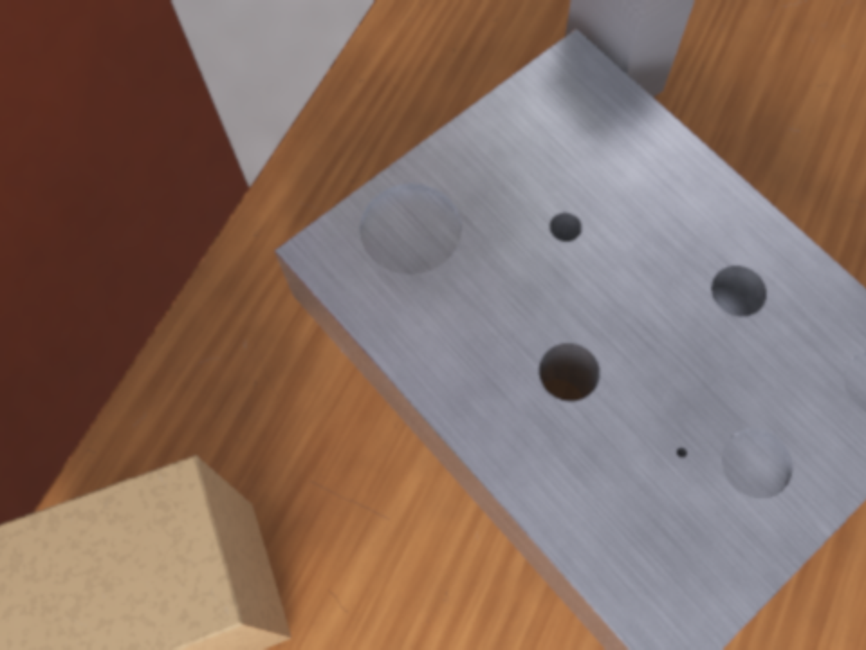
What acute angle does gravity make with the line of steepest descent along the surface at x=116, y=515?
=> Around 90 degrees.
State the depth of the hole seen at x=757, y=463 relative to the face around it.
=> Around 0.006 meters.
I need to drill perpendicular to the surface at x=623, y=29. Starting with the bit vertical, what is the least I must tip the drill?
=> Around 90 degrees.
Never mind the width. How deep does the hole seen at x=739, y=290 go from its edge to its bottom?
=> Around 0.021 meters.
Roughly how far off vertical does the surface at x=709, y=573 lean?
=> Around 90 degrees.
